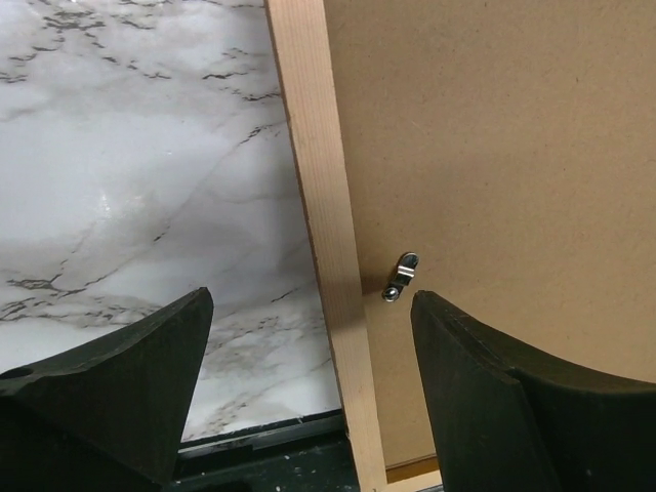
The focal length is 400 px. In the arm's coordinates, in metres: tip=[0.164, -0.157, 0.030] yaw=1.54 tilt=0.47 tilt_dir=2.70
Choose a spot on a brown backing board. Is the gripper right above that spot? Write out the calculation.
Brown backing board: pixel (497, 118)
Where the gripper would land: (305, 275)
Error right in the picture ≈ 0.071 m
Error up in the picture ≈ 0.062 m
Picture right, in the arm's axes = (cos(yaw), sin(yaw)) = (cos(1.54), sin(1.54)) = (0.031, 1.000)
Picture up, in the arm's axes = (-sin(yaw), cos(yaw)) = (-1.000, 0.031)
Move = error right × picture right + error up × picture up = 0.071 × (0.031, 1.000) + 0.062 × (-1.000, 0.031) = (-0.060, 0.073) m
New position = tip + move = (0.164, -0.157) + (-0.060, 0.073) = (0.104, -0.084) m
Distance to move = √((-0.060)² + 0.073²) = 0.094 m
Lined up (within 0.02 m)? 0.094 ≥ 0.02, so no
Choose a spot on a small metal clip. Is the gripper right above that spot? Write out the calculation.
Small metal clip: pixel (402, 276)
Where the gripper would land: (305, 275)
Error right in the picture ≈ 0.038 m
Error up in the picture ≈ 0.001 m
Picture right, in the arm's axes = (cos(yaw), sin(yaw)) = (cos(1.54), sin(1.54)) = (0.031, 1.000)
Picture up, in the arm's axes = (-sin(yaw), cos(yaw)) = (-1.000, 0.031)
Move = error right × picture right + error up × picture up = 0.038 × (0.031, 1.000) + 0.001 × (-1.000, 0.031) = (0.000, 0.038) m
New position = tip + move = (0.164, -0.157) + (0.000, 0.038) = (0.164, -0.119) m
Distance to move = √(0.000² + 0.038²) = 0.038 m
Lined up (within 0.02 m)? 0.038 ≥ 0.02, so no
